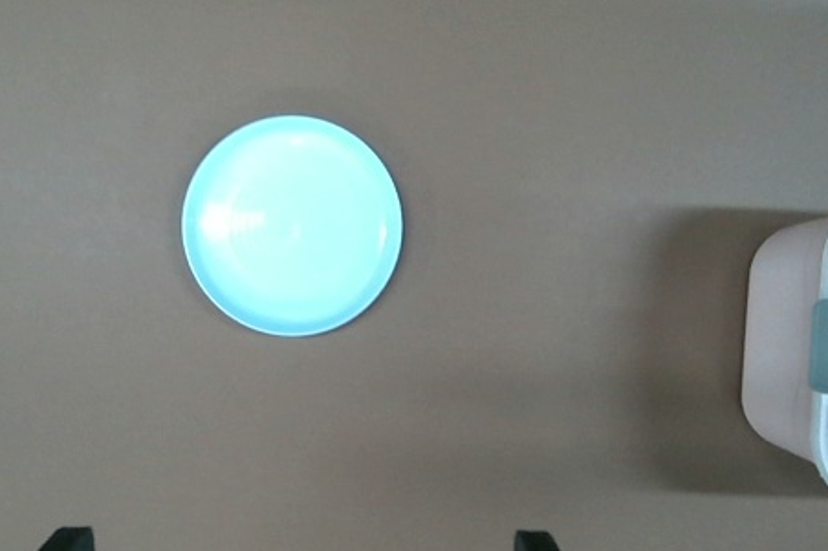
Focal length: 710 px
**Ignore everything else; how wide is the light blue plate at (292,204)?
Options: 0.186 m | 0.130 m**
0.186 m

**What depth does the camera see the light blue plate at (292,204) at?
Options: 1.177 m | 2.275 m | 0.609 m**
0.609 m

